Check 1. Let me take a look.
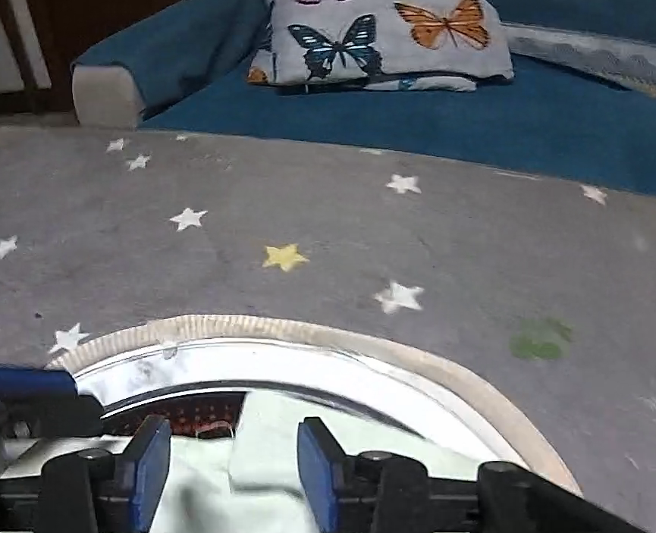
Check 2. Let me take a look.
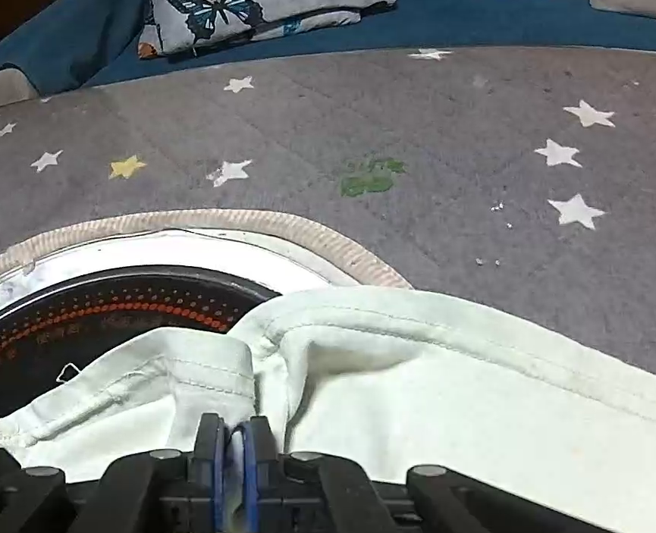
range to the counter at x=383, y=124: 30.8 cm.
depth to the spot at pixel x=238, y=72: 39.5 cm.
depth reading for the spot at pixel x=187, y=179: 29.8 cm.
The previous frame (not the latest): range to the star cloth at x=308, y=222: 35.1 cm.
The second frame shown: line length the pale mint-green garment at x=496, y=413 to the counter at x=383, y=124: 18.9 cm.
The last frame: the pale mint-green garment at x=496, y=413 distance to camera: 16.8 cm.
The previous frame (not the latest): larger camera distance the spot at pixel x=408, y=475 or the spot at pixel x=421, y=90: The spot at pixel x=421, y=90.
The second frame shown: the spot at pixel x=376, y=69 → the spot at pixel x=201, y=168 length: 14.2 cm.
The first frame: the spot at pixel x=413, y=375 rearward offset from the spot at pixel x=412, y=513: 17.5 cm.
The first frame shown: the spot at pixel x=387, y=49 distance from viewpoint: 129.6 cm.
